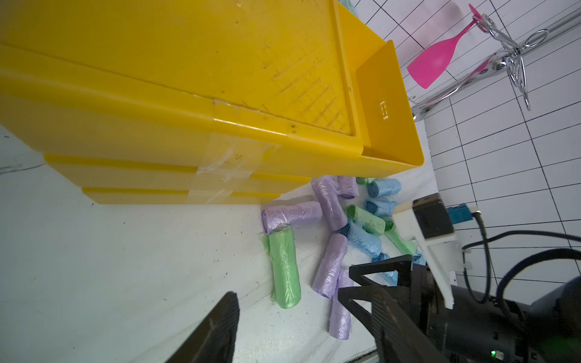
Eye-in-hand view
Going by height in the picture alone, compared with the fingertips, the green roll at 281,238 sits higher.
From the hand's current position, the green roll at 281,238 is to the left.
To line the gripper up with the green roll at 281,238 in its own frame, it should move 29 mm to the left and 131 mm down.
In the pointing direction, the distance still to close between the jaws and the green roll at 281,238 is 186 mm.
